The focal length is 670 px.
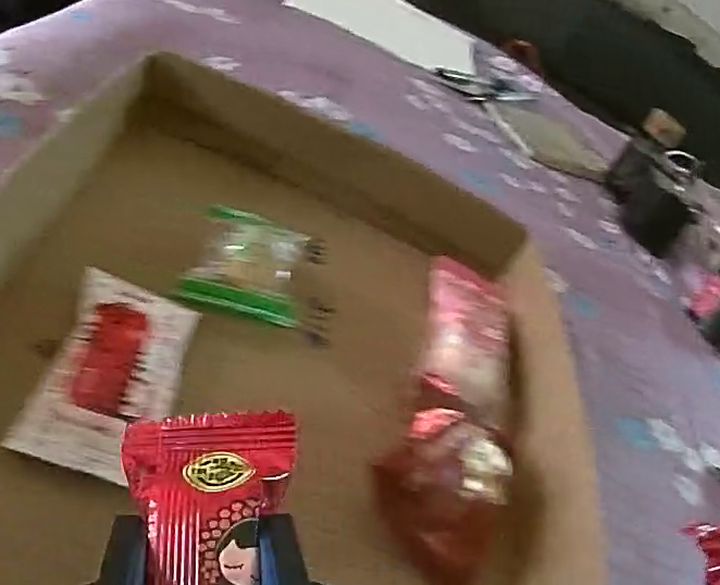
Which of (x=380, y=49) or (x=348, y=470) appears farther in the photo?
(x=380, y=49)

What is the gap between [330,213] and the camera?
0.31 meters

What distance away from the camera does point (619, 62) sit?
150.2cm

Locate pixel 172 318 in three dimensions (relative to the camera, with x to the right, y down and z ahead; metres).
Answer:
(-0.059, 0.008, 0.207)

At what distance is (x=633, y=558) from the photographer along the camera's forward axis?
25.3 centimetres

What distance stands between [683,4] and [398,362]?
1.78m

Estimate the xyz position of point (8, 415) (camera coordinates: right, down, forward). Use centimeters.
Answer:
(-9.3, 3.2, 15.9)

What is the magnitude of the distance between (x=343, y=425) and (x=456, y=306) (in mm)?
86

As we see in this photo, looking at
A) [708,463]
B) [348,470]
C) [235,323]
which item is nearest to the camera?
[348,470]

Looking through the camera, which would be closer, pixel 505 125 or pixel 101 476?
pixel 101 476

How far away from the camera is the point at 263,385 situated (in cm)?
21.3

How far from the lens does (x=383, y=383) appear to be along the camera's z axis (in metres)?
0.24

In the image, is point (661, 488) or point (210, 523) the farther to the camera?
point (661, 488)

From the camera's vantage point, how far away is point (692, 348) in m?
0.43

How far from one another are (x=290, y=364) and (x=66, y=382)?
0.08 metres

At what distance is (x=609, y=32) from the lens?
148.4cm

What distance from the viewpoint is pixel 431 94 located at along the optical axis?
1.765 feet

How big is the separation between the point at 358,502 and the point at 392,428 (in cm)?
3.7

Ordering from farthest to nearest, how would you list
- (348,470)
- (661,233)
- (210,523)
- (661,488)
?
(661,233) > (661,488) > (348,470) > (210,523)

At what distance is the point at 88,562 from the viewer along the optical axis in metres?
0.14

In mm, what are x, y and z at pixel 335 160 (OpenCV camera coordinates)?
(-10, -61, 308)

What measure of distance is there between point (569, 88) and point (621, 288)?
1227 mm
